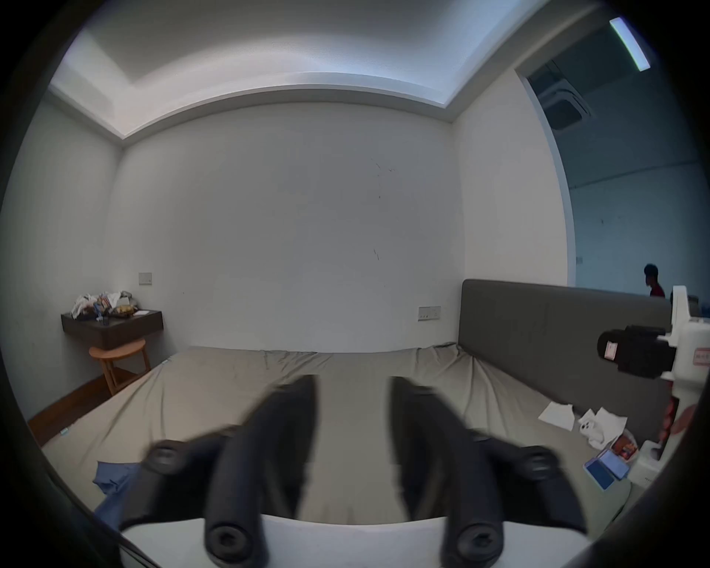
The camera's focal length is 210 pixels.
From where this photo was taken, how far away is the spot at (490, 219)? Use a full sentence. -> The distance between the lens and the spot at (490, 219) is 112.1 cm.
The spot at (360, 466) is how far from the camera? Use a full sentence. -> In this image, the depth of the spot at (360, 466) is roughly 45.5 cm.
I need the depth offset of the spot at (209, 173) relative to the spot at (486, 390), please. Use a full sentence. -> The difference in camera distance, the spot at (209, 173) minus the spot at (486, 390), is 35.3 cm.
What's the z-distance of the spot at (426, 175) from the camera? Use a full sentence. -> The depth at the spot at (426, 175) is 134.6 cm.
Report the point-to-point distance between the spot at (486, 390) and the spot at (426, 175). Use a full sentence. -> A string stretched from the spot at (486, 390) to the spot at (426, 175) would measure 140.8 cm.
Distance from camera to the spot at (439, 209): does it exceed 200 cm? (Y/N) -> N.
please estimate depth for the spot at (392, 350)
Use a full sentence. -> In this image, the depth of the spot at (392, 350) is roughly 138.2 cm.
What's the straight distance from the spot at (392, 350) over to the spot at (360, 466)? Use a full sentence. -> A string stretched from the spot at (392, 350) to the spot at (360, 466) would measure 95.9 cm.
